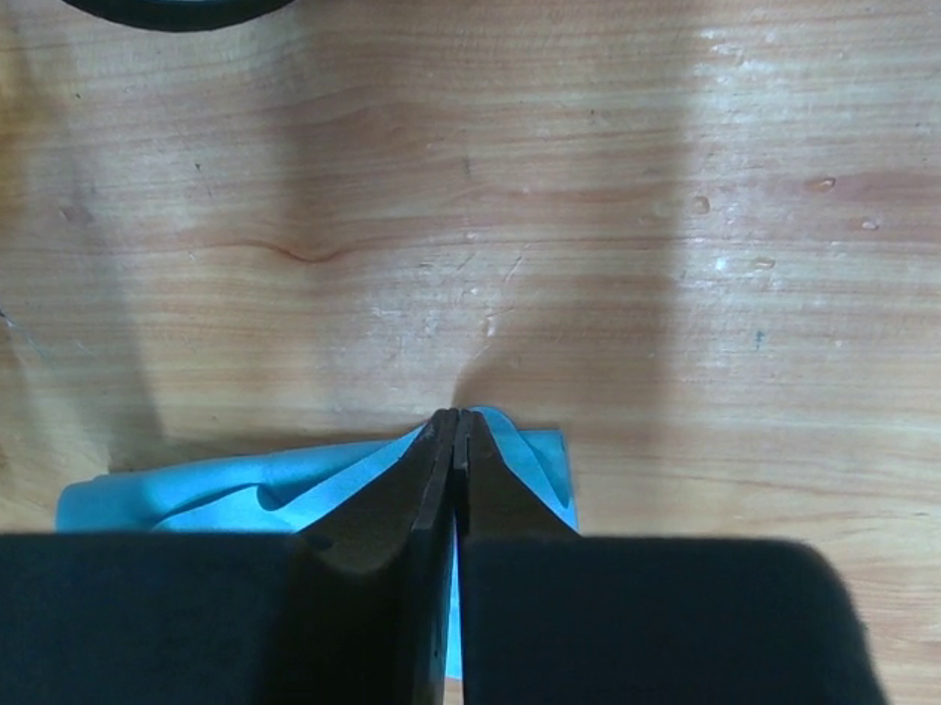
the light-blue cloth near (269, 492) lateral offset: left 2.0 inches
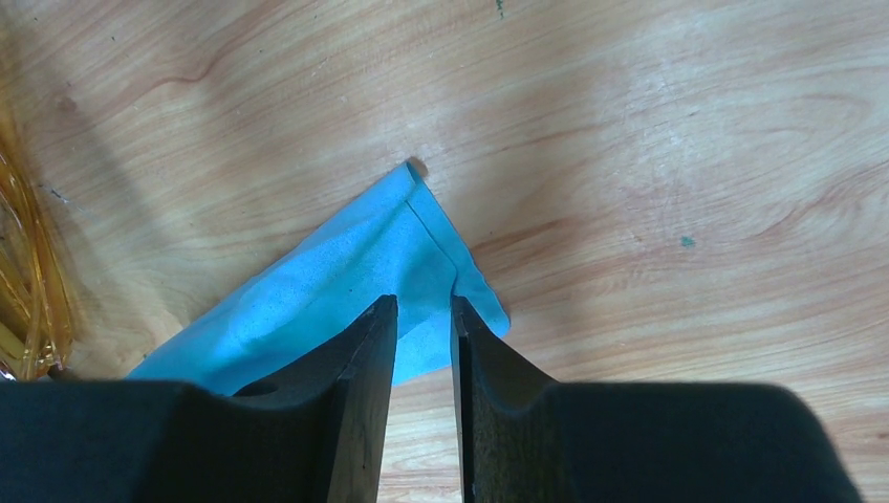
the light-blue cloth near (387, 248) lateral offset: left 0.5 inches
